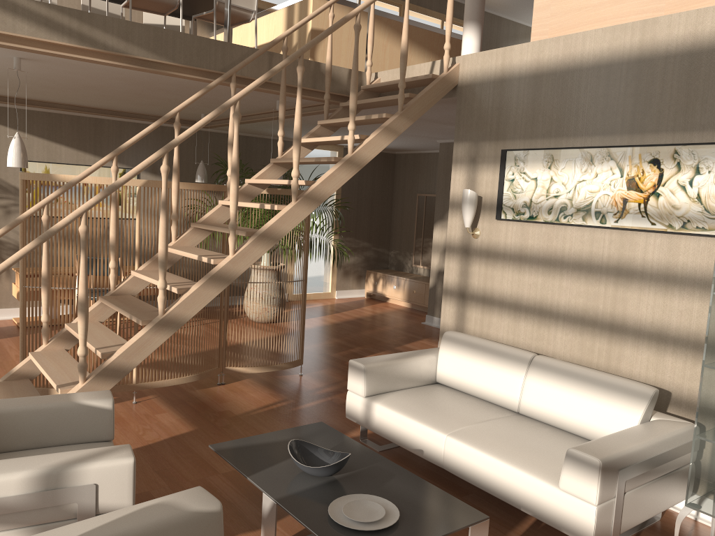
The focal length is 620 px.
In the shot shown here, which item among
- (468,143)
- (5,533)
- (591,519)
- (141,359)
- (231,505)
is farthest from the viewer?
(468,143)

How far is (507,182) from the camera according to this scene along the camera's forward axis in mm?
4286

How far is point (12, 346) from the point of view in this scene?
5923 mm

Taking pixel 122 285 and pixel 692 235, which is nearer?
pixel 692 235

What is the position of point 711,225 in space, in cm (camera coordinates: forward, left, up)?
(324, -185, 22)

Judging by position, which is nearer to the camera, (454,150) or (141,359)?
(141,359)

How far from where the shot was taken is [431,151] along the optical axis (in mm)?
9562

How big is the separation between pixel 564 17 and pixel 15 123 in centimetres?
586

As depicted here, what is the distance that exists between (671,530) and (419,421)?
1387mm

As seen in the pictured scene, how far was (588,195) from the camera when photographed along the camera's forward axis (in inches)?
149

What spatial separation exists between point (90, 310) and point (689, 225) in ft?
12.1

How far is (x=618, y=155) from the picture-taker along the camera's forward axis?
3.63 m

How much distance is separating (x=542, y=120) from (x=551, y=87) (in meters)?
0.21

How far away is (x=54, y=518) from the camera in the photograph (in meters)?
2.22

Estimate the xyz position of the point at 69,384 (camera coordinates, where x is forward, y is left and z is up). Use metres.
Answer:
(3.35, 1.56, -0.63)

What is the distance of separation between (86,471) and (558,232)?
119 inches

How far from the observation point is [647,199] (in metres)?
3.51

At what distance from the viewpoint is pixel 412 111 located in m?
4.41

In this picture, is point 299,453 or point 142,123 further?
point 142,123

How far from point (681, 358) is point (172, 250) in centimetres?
320

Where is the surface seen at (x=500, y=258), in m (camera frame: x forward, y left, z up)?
(4.36, -1.01, 0.07)

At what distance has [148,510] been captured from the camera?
1.95 m

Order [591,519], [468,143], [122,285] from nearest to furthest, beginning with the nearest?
[591,519]
[122,285]
[468,143]
